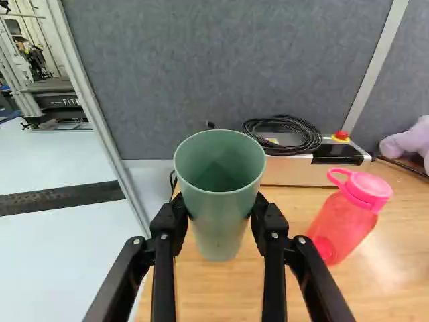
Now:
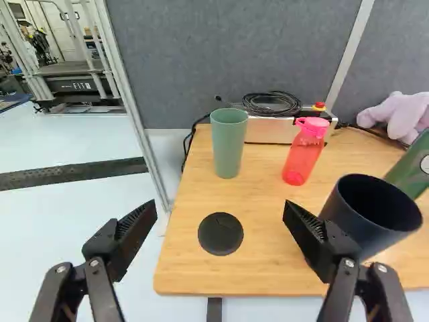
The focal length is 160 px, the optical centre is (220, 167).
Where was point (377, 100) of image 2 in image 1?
[402, 124]
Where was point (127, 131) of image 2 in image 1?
hidden
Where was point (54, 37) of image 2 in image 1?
[50, 53]
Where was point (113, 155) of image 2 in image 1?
[99, 178]
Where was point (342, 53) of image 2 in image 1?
[364, 71]
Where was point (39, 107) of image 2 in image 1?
[26, 124]
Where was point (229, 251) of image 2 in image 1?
out of view
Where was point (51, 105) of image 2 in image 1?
[40, 121]
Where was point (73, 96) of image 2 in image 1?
[64, 112]
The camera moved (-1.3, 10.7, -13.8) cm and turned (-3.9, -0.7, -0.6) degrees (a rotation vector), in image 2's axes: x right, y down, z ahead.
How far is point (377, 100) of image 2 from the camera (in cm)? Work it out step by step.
In image 1: (402, 124)
Lens distortion: too large to triangulate
Estimated depth ≈ 66.8 cm
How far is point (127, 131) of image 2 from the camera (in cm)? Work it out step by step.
In image 1: hidden, so can't triangulate
Estimated depth ≈ 205.1 cm
